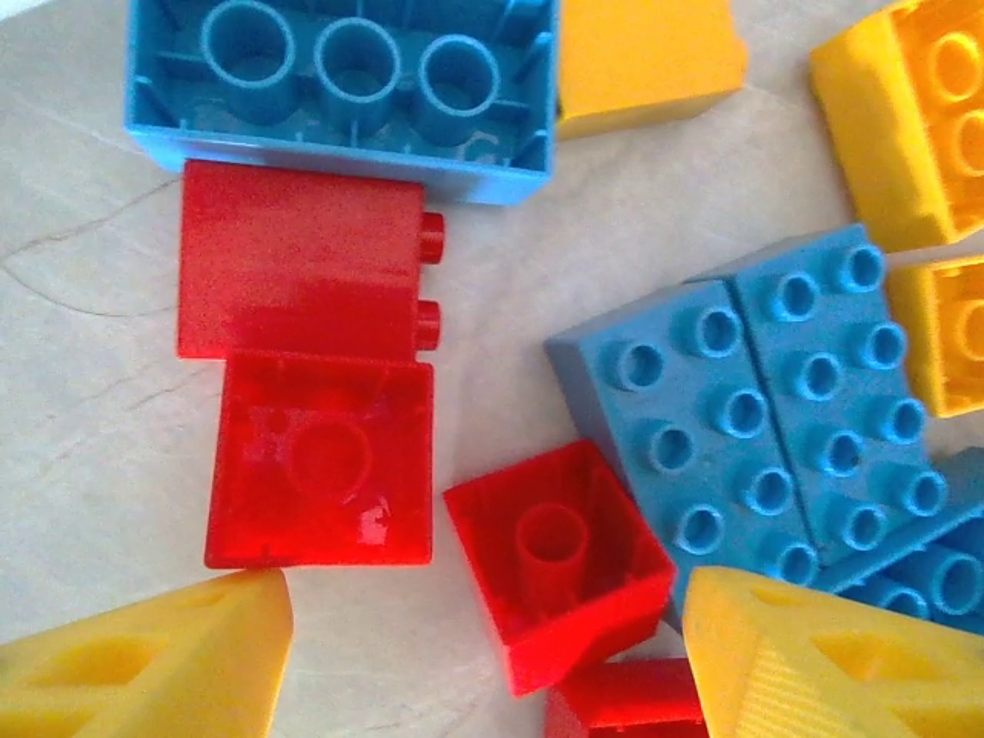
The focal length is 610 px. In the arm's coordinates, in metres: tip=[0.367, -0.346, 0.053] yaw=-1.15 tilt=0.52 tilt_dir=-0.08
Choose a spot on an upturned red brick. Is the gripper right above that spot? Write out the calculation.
Upturned red brick: at (554, 561)
Going straight down, the gripper lands at: (463, 565)
Gap right in the picture: about 0.016 m
Gap up in the picture: about 0.001 m
Picture right, in the arm's axes = (cos(yaw), sin(yaw)) = (cos(-1.15), sin(-1.15)) = (0.408, -0.913)
Picture up, in the arm's axes = (-sin(yaw), cos(yaw)) = (0.913, 0.408)
Move = gap right * picture right + gap up * picture up = 0.016 * (0.408, -0.913) + 0.001 * (0.913, 0.408) = (0.007, -0.014) m
New position = tip + move = (0.367, -0.346) + (0.007, -0.014) = (0.374, -0.360) m
Distance to move = sqrt(0.007^2 + (-0.014)^2) = 0.016 m
Lined up (within 0.02 m)? 0.016 < 0.02, so yes
